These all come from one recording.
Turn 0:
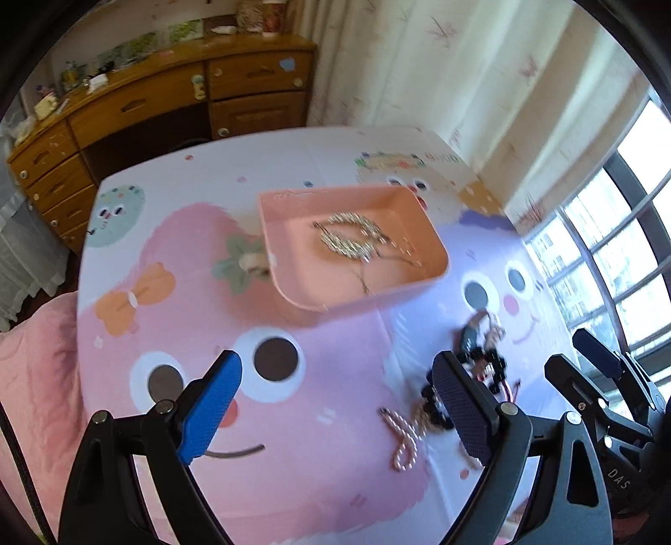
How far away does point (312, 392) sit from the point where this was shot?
I'd say 216 mm.
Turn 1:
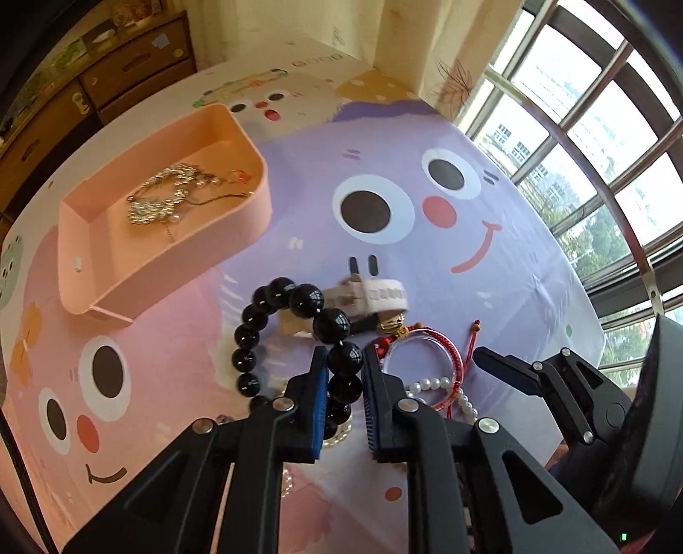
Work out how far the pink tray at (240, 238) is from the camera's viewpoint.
Somewhere near 165 mm.
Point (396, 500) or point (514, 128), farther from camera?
Point (514, 128) is more distant.
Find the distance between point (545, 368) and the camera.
About 126 mm from the camera.
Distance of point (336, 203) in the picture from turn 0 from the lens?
I'd say 286 mm.
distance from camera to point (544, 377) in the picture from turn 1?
The depth is 122 mm.
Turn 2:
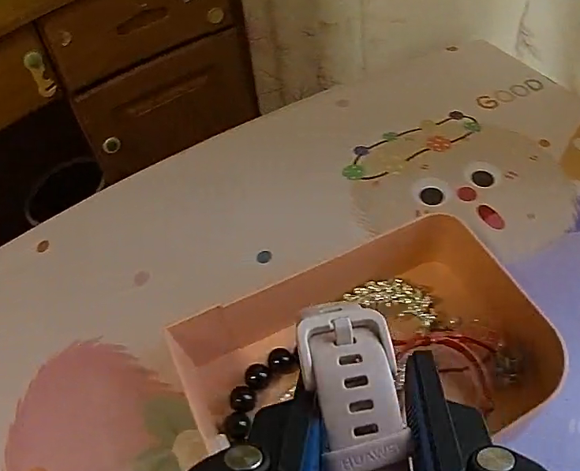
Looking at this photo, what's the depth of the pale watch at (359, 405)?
Around 97 mm.
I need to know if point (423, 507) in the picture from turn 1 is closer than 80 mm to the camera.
yes
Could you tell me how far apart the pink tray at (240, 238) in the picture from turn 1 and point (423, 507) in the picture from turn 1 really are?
It's about 171 mm.
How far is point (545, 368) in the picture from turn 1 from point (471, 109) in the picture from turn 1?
The distance is about 439 mm.
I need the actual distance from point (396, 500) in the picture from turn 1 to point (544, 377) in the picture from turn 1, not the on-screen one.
Approximately 132 mm.
